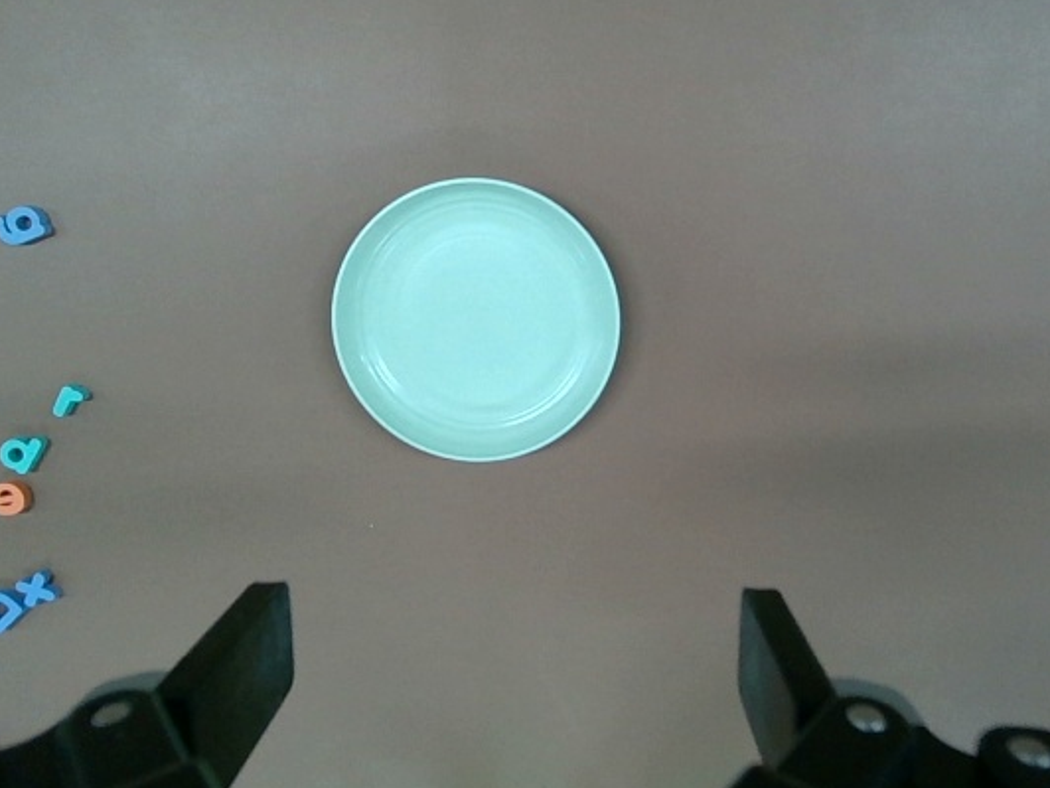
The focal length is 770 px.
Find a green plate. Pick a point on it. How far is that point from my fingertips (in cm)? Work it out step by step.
Where the fingertips would meet: at (523, 605), depth ≈ 16.4 cm
Green plate: at (476, 318), depth ≈ 54.6 cm
Ahead = object depth - fingertip depth = 54.6 - 16.4 = 38.2 cm
Right of the fingertips ≈ -5.8 cm
Down from the fingertips ≈ -6.5 cm
Distance = √(ahead² + right² + down²) = √(38.2² + (-5.8)² + (-6.5)²) = 39.2 cm
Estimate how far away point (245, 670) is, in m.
0.128
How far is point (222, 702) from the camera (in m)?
0.120
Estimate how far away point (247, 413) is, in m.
0.566
